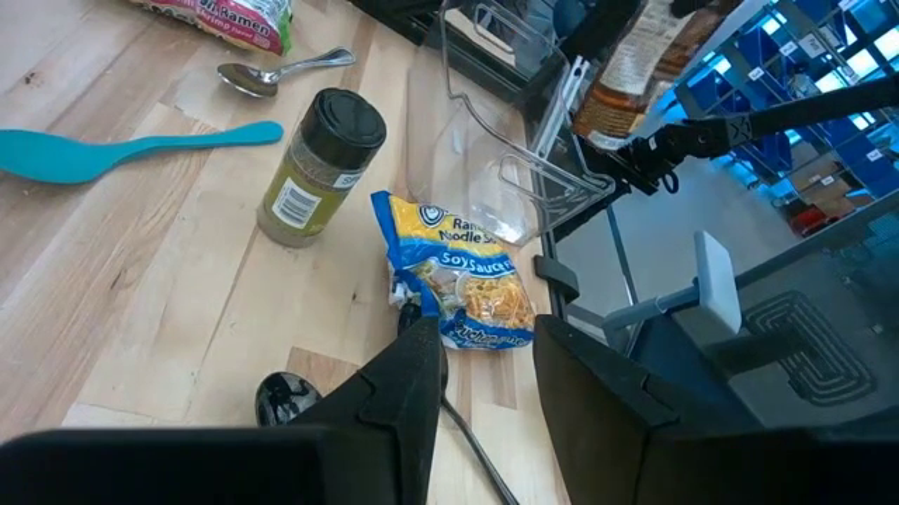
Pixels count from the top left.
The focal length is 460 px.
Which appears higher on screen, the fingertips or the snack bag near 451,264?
The snack bag near 451,264.

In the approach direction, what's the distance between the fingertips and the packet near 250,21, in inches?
Roughly 12.1 in.

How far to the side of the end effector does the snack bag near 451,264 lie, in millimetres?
12 mm to the left.

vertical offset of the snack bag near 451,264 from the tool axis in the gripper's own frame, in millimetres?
63 mm down.

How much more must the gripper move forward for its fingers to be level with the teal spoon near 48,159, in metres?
Roughly 0.148 m.

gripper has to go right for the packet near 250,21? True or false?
False.

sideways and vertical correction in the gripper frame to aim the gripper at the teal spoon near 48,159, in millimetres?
228 mm to the left / 22 mm up.

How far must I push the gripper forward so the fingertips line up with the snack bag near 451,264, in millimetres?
Roughly 213 mm.

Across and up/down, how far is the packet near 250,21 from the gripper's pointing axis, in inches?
6.8 in to the left / 4.3 in up.

